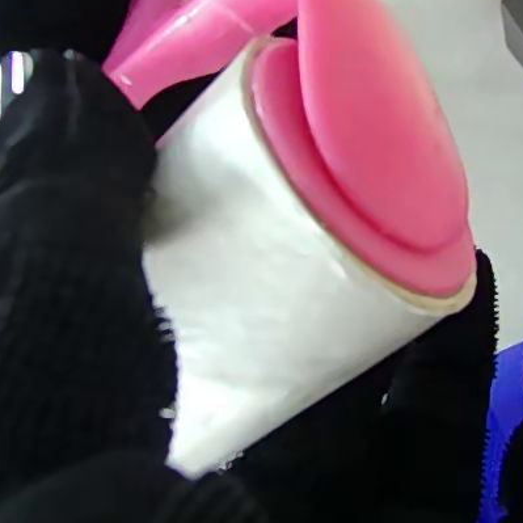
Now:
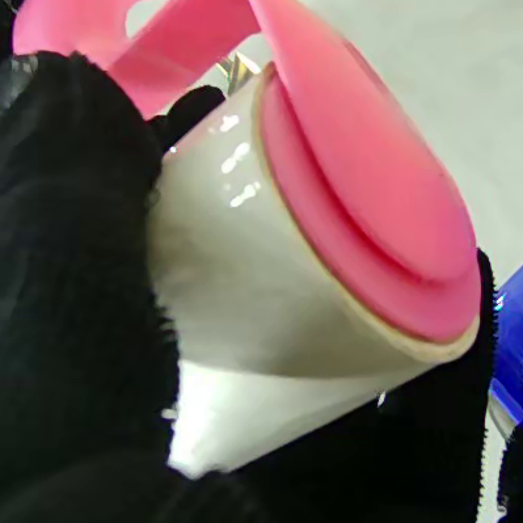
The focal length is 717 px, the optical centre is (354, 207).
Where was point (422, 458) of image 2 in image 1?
moved
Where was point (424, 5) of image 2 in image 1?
[426, 52]
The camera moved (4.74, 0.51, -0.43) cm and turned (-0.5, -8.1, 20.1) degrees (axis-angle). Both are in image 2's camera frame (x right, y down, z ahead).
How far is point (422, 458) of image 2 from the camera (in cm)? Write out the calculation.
Same point in image 1: it moved, so can't triangulate
Depth by eye: about 12.7 cm
